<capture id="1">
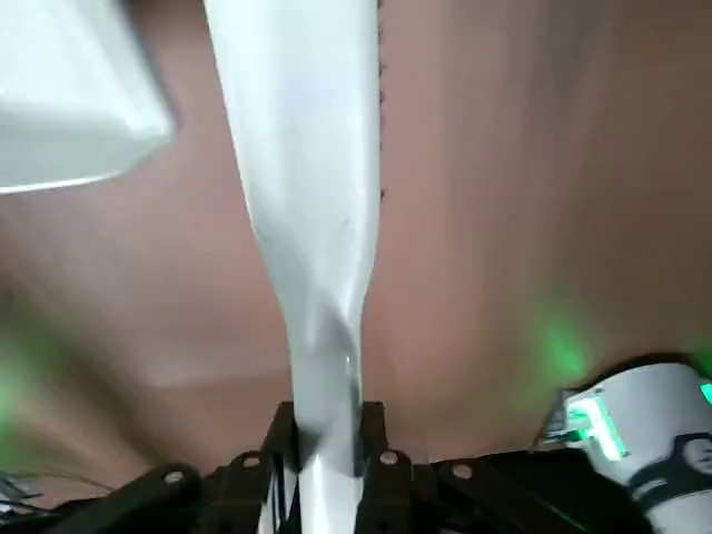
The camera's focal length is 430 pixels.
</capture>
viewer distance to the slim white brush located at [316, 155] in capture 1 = 0.127 meters
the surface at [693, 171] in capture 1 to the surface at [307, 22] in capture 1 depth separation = 0.229 meters
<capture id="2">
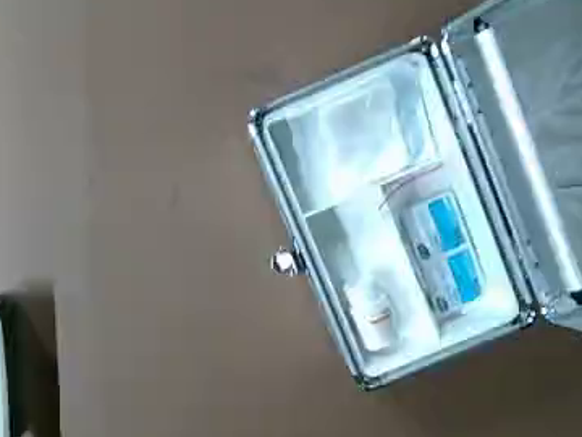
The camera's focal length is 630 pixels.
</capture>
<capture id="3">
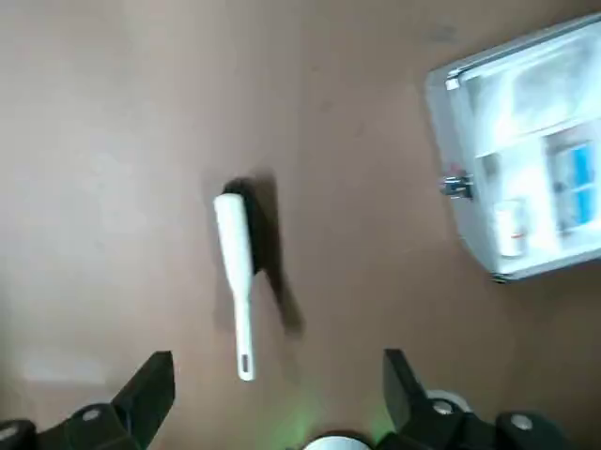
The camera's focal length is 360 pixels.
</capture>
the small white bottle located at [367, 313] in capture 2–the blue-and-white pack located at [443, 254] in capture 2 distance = 0.083 meters
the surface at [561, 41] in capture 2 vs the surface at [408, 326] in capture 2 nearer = the surface at [561, 41] in capture 2
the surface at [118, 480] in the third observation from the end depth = 0.693 meters
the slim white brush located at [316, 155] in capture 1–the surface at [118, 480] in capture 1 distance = 0.777 meters
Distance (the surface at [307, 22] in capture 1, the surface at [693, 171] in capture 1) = 0.362 meters
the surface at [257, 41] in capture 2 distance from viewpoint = 0.606 meters
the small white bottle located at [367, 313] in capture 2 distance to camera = 0.529 meters
